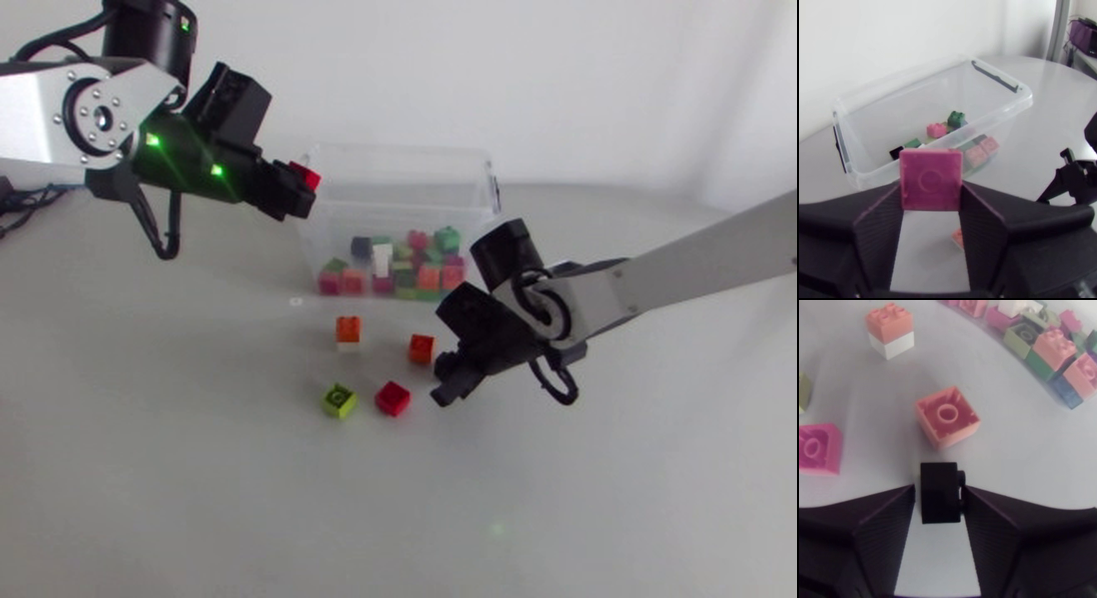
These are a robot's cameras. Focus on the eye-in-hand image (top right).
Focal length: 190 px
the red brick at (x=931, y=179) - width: 3.0 centimeters.
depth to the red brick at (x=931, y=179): 9.0 centimeters.
